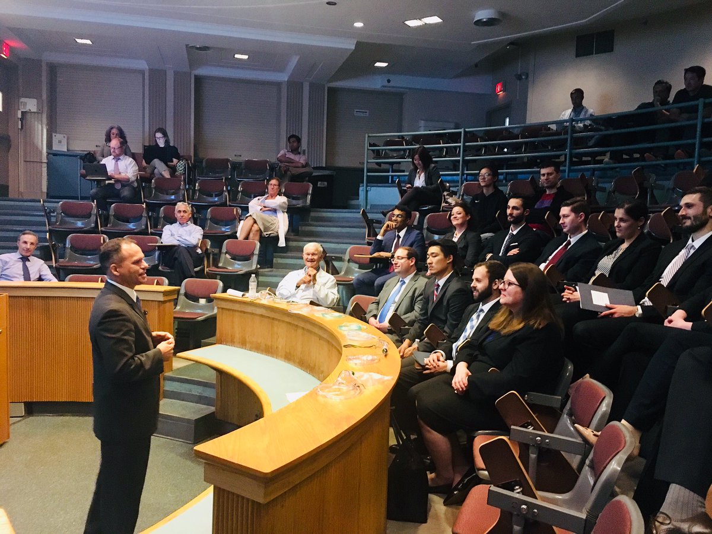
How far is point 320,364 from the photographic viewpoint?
312cm

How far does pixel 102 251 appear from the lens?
231 cm

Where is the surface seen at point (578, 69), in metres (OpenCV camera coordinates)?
(3.77, -3.36, 9.33)

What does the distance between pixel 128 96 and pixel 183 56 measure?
5.79ft

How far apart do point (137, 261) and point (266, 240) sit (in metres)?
4.64

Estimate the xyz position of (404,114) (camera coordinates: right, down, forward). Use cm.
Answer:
(106, -331, 1191)

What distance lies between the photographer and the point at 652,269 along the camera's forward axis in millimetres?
3262

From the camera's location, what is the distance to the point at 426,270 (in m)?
5.40

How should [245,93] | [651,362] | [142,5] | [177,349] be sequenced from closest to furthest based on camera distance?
[651,362]
[177,349]
[142,5]
[245,93]

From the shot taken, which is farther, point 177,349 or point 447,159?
point 447,159

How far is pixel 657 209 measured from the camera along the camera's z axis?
4719mm

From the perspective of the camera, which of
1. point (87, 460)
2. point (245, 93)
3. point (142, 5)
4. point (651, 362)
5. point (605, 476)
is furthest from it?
point (245, 93)

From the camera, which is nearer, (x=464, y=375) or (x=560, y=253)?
(x=464, y=375)

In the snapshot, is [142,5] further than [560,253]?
Yes

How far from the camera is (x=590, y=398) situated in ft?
6.68

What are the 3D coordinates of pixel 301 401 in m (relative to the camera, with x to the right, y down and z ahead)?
(-0.17, 0.42, 1.70)

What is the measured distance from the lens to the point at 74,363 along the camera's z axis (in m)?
4.11

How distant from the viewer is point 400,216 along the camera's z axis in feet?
18.0

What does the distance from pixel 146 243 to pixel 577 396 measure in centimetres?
544

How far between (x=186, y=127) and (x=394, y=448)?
9681 millimetres

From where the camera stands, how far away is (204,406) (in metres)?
4.06

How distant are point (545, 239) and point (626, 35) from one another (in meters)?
5.97

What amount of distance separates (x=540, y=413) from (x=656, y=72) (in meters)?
7.77
